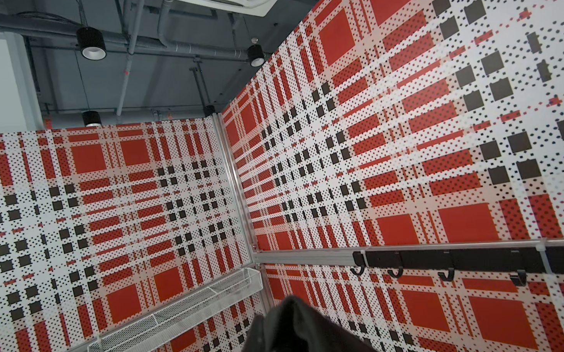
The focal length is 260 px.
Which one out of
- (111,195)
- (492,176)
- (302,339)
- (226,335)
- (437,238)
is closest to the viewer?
(302,339)

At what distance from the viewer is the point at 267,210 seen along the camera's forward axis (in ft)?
2.657

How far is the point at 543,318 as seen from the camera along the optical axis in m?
0.368

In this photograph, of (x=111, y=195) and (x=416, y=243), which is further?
(x=111, y=195)

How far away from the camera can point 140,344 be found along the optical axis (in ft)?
1.877

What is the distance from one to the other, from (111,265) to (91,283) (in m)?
0.056

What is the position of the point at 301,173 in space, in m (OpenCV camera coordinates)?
(0.049, -0.005, 0.662)

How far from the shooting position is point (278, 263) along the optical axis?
825 mm

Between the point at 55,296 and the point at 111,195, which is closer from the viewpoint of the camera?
the point at 55,296

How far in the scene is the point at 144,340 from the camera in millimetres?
582

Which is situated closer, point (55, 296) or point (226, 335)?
point (55, 296)

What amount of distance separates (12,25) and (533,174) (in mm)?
2752

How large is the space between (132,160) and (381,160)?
2.211ft

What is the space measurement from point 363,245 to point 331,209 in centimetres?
9.9

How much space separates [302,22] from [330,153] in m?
0.272

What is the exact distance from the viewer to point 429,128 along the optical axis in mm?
423

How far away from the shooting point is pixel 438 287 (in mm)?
466

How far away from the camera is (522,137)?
0.343m

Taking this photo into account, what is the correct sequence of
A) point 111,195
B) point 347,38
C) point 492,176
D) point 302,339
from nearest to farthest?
1. point 302,339
2. point 492,176
3. point 347,38
4. point 111,195

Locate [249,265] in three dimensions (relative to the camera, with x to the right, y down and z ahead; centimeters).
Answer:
(-11.3, 28.6, 87.2)

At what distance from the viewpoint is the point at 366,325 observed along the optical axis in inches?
24.10

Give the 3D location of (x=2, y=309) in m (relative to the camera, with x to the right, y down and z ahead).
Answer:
(-0.600, 0.269, 0.522)

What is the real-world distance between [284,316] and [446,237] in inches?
17.57
